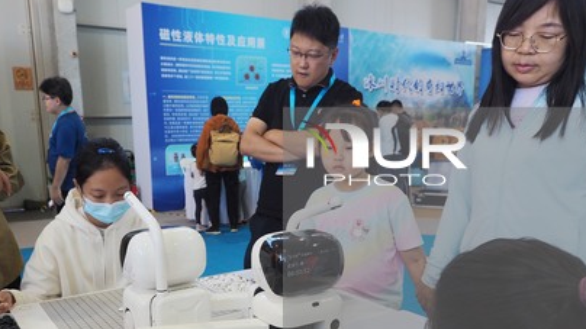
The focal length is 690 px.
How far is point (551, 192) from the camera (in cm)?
131.2
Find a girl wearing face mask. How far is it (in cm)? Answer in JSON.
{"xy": [79, 234], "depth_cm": 168.1}
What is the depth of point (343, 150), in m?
1.784
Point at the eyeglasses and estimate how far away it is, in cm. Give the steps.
Pixel: (533, 41)
Edges: (498, 38), (563, 38)
Span in pixels = 563 - 498 = 65 px
Real span ≈ 12.3 cm
Depth = focal length * real span / span in pixels = 690 * 12.3 / 65 = 130.6 cm
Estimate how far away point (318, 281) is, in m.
1.216
